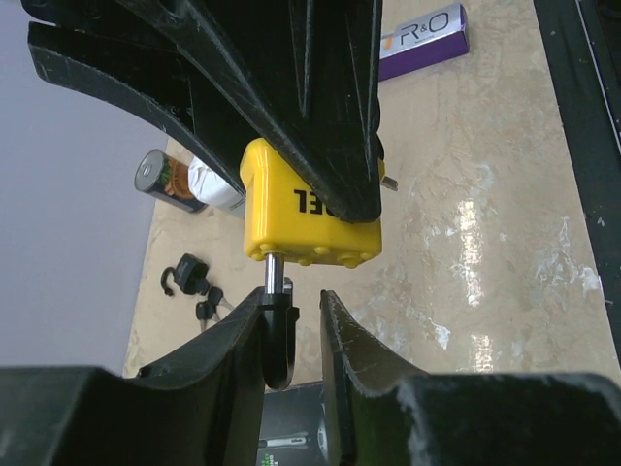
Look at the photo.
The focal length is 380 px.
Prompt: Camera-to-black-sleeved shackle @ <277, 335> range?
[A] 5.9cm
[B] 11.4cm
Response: [B]

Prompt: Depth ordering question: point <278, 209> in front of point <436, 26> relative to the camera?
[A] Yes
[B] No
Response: [A]

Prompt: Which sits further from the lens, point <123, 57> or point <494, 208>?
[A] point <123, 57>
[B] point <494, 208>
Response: [B]

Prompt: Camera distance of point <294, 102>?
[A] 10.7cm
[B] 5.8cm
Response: [A]

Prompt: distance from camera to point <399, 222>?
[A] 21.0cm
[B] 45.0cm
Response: [B]

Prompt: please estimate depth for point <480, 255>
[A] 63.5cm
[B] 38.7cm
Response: [B]

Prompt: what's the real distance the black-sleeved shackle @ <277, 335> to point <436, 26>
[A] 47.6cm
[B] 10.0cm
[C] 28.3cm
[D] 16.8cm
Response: [A]

